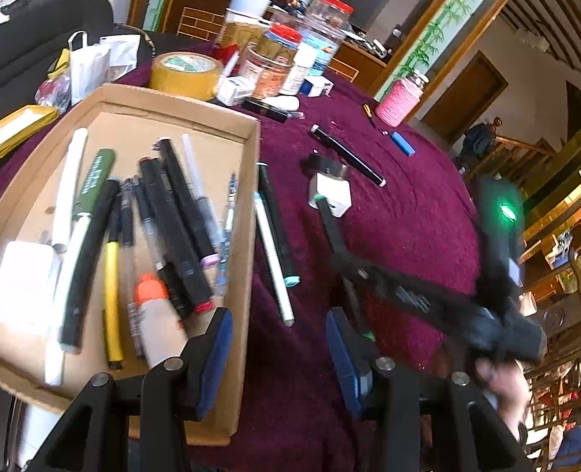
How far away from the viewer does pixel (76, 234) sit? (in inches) Pixel (76, 234) appears at a camera distance of 5.6 inches.
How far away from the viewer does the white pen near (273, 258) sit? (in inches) The white pen near (273, 258) appears at a camera distance of 9.0 inches.
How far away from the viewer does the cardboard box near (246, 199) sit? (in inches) The cardboard box near (246, 199) appears at a camera distance of 8.4 inches.
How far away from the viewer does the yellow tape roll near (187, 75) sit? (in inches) The yellow tape roll near (187, 75) appears at a camera distance of 11.0 inches.
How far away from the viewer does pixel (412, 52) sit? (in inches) Pixel (412, 52) appears at a camera distance of 40.5 inches.
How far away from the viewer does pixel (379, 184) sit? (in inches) Pixel (379, 184) appears at a camera distance of 15.8 inches.
